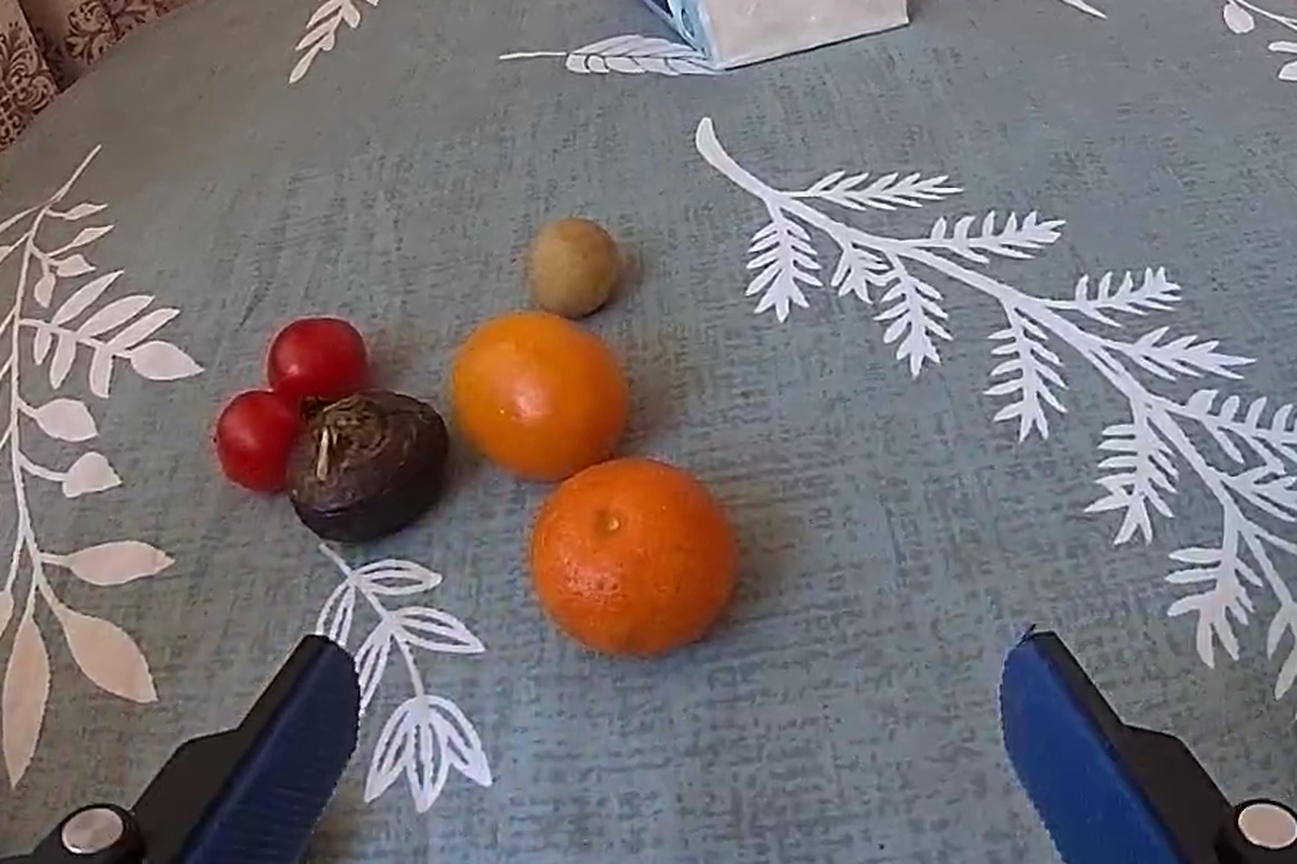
Query: How wide does the hand have to open to take the orange at 629,553?
Result: Something like 38 millimetres.
Query: How much distance separates the camera from the orange at 629,553?
Result: Around 155 millimetres.
